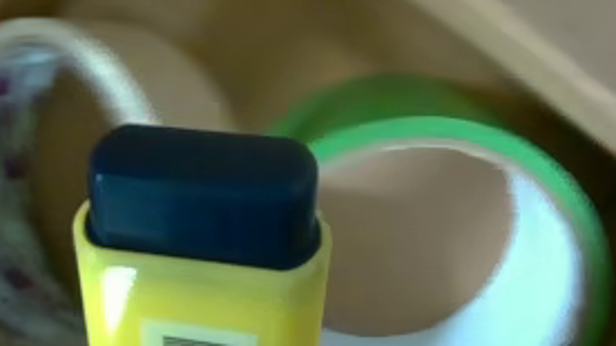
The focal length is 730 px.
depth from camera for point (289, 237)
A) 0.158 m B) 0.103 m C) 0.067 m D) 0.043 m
C
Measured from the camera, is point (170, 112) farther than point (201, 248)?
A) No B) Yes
B
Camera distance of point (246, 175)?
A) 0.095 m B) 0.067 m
B
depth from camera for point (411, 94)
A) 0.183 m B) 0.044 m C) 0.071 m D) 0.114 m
A
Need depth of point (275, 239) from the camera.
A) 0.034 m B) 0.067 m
B
